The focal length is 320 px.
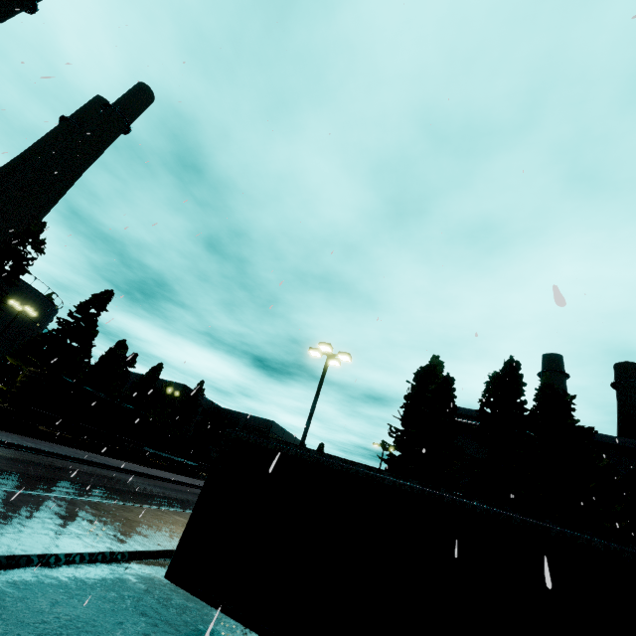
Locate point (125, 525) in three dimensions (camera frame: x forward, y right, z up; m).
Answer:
(11.17, -6.76, -7.28)

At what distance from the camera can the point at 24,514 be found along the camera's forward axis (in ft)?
29.0

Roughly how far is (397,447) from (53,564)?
67.2 ft

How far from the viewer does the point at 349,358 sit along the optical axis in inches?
682

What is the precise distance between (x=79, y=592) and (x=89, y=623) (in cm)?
117

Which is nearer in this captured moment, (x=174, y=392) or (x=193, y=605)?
(x=193, y=605)

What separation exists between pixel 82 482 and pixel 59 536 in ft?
36.8

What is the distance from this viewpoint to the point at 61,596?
5.98m

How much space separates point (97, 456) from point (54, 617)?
2902 cm

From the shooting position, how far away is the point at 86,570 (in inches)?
290

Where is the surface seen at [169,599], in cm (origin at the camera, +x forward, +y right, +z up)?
(735, -343, -651)

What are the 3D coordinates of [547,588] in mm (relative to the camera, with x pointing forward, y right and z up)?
(3984, 2870, -3393)

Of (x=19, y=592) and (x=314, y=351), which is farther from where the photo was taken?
(x=314, y=351)

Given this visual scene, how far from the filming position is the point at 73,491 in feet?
47.6

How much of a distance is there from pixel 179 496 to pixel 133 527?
596 inches

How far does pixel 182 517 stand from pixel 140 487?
8.74 metres

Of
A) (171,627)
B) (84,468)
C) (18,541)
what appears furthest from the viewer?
(84,468)

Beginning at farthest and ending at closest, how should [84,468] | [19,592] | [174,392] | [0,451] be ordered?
1. [174,392]
2. [84,468]
3. [0,451]
4. [19,592]

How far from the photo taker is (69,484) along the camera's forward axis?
51.1 feet

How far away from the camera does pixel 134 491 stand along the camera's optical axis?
19.9m

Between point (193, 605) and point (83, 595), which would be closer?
point (83, 595)

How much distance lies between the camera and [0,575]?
237 inches

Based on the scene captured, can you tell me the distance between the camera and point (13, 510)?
886 centimetres
